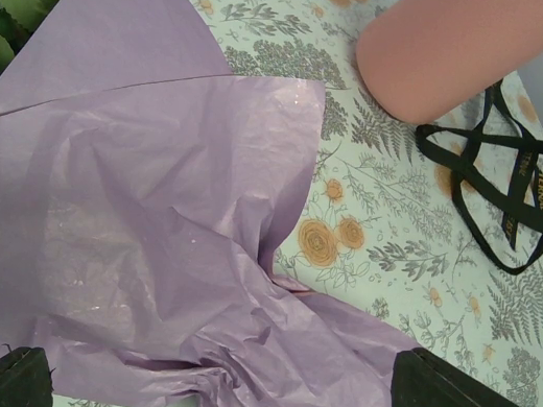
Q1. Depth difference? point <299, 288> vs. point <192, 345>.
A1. ~87 millimeters

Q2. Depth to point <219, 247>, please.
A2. ~238 millimeters

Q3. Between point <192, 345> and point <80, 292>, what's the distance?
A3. ~65 millimeters

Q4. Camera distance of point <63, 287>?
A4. ~162 millimeters

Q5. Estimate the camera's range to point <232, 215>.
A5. ~266 millimeters

